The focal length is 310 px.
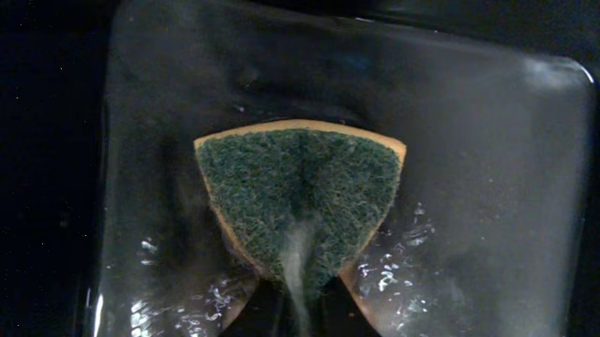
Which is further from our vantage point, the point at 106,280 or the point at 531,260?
the point at 531,260

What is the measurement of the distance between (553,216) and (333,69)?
102 mm

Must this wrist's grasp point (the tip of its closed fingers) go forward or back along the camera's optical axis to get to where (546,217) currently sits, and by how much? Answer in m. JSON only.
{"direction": "forward", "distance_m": 0.021}

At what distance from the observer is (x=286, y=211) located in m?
0.08

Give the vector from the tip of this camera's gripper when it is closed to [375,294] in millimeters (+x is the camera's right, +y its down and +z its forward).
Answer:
(27, 10, 10)

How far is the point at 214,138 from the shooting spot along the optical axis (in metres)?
0.08

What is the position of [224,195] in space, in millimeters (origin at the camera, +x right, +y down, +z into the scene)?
(-21, 7, 81)

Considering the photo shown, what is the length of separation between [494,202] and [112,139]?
13.2cm

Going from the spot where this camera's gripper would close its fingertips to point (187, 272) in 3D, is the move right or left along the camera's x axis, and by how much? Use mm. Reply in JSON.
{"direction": "left", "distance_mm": 34}

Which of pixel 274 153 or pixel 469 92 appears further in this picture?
pixel 469 92

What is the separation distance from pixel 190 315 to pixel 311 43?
0.312 feet

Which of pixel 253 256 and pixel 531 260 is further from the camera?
pixel 531 260

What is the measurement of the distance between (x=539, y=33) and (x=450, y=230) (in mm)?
72

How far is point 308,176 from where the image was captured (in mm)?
83

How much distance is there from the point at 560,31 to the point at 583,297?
0.10 meters

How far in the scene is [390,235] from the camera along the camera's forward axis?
10.5 cm

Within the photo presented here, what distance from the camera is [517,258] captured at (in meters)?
0.12

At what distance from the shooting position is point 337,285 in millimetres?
75

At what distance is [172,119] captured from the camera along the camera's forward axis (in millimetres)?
92

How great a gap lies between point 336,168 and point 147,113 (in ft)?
0.19

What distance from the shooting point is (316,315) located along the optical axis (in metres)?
0.07

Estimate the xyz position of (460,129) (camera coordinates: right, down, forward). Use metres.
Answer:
(0.057, -0.014, 0.109)

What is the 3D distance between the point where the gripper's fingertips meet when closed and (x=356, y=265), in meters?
0.02

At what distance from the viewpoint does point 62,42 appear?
0.07m

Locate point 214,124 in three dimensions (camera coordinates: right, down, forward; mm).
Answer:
(-26, -13, 92)
